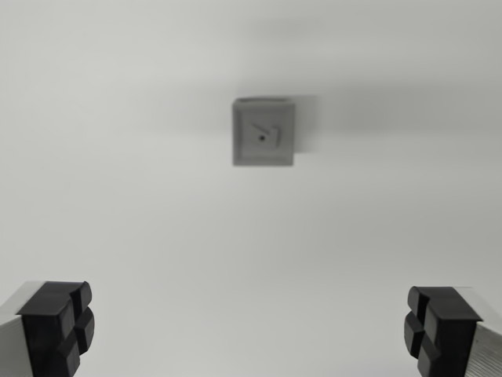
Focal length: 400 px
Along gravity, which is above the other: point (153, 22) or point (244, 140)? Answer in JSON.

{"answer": "point (244, 140)"}

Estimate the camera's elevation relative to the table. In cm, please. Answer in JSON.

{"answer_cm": 39.7}

